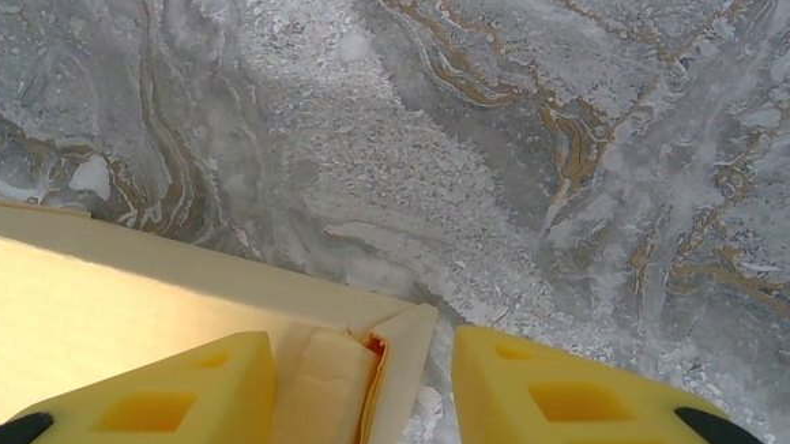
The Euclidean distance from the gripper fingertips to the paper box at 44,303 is 0.070 m.
